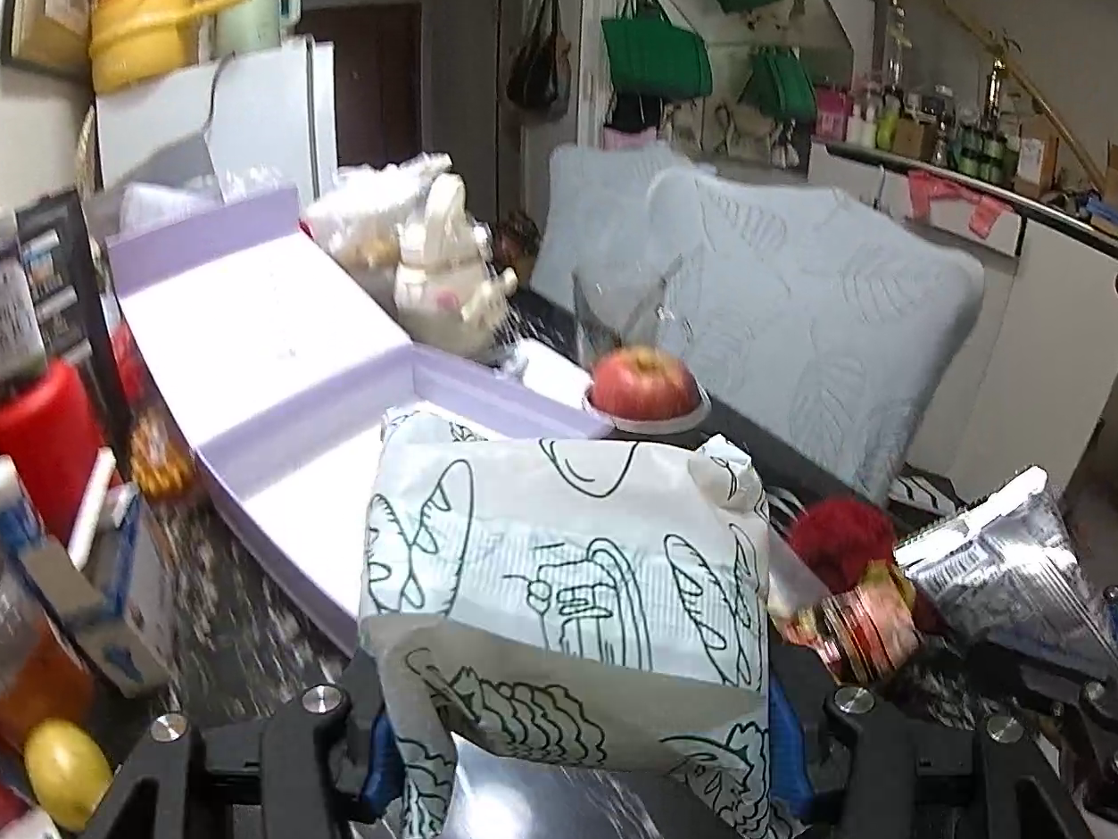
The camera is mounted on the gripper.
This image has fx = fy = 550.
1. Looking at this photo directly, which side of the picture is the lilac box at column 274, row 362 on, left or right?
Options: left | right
left
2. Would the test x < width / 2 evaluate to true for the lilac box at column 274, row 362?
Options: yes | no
yes
